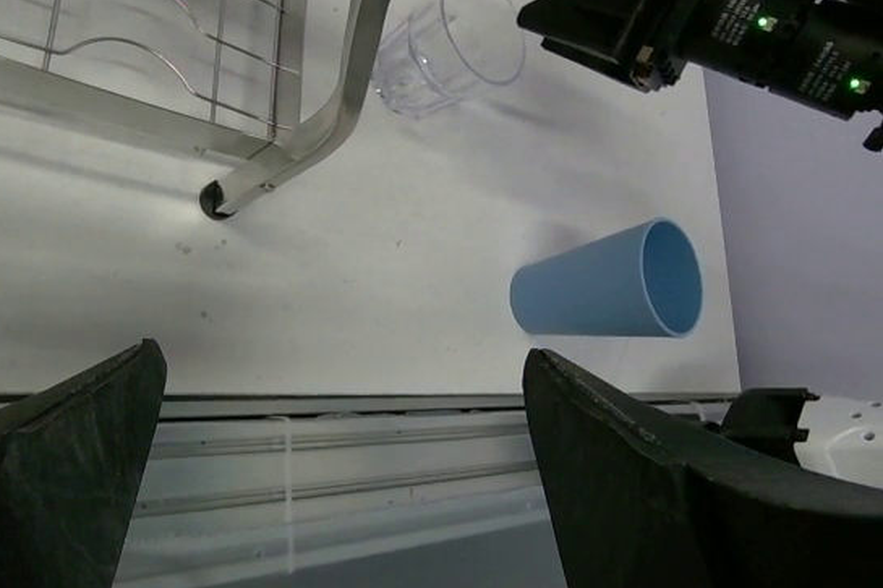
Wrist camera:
(1) With sorted(objs, key=lambda o: -o.x), would the cup located at (631, 282) appear before or after a detection at the image's centre column?
a) before b) after
Solution: a
(2) Of two statements, 'the dish rack located at (127, 15) is left of the centre' and 'the dish rack located at (127, 15) is right of the centre', which is true, the second or the first?
a) the first b) the second
Solution: a
